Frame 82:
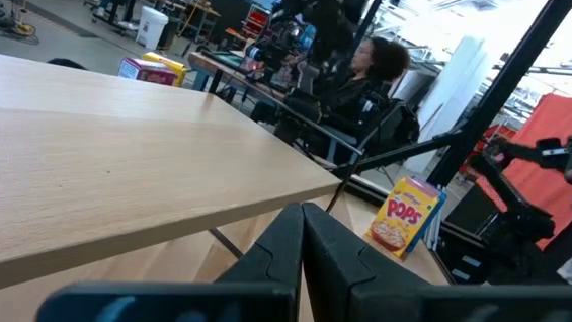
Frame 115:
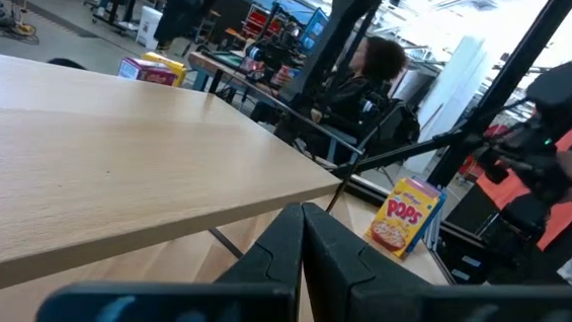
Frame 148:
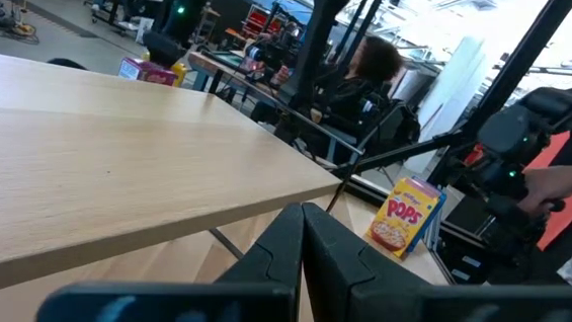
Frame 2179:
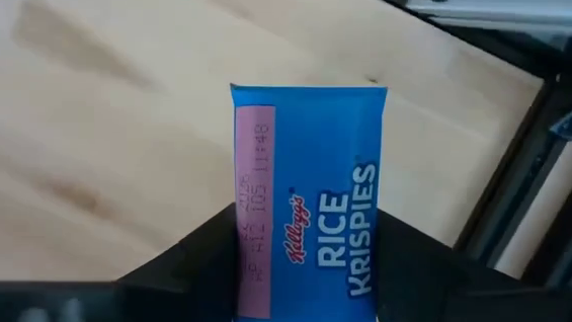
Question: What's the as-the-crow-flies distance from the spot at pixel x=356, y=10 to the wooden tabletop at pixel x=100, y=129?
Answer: The 3D distance between the spot at pixel x=356, y=10 and the wooden tabletop at pixel x=100, y=129 comes to 205 mm.

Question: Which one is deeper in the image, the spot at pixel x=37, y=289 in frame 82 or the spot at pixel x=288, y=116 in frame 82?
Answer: Between the spot at pixel x=288, y=116 in frame 82 and the spot at pixel x=37, y=289 in frame 82, the one lying at greater depth is the spot at pixel x=288, y=116 in frame 82.

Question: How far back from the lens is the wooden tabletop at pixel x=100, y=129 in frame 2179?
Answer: The wooden tabletop at pixel x=100, y=129 in frame 2179 has a depth from the camera of 236 mm.

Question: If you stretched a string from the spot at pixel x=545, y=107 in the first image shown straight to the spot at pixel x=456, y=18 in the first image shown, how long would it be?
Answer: The distance of the spot at pixel x=545, y=107 in the first image shown from the spot at pixel x=456, y=18 in the first image shown is about 2176 mm.

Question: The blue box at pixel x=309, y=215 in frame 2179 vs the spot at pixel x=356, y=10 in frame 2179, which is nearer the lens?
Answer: Looking at the blue box at pixel x=309, y=215 in frame 2179 and the spot at pixel x=356, y=10 in frame 2179, what sits nearer the lens is the blue box at pixel x=309, y=215 in frame 2179.

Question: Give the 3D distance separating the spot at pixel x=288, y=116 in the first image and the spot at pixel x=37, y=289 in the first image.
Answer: The spot at pixel x=288, y=116 in the first image and the spot at pixel x=37, y=289 in the first image sit about 560 mm from each other.

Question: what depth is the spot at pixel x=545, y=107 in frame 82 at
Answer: The spot at pixel x=545, y=107 in frame 82 appears at a camera distance of 3370 mm.

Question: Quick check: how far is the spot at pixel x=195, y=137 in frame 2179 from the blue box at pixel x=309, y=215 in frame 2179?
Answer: The Euclidean distance from the spot at pixel x=195, y=137 in frame 2179 to the blue box at pixel x=309, y=215 in frame 2179 measures 174 mm.

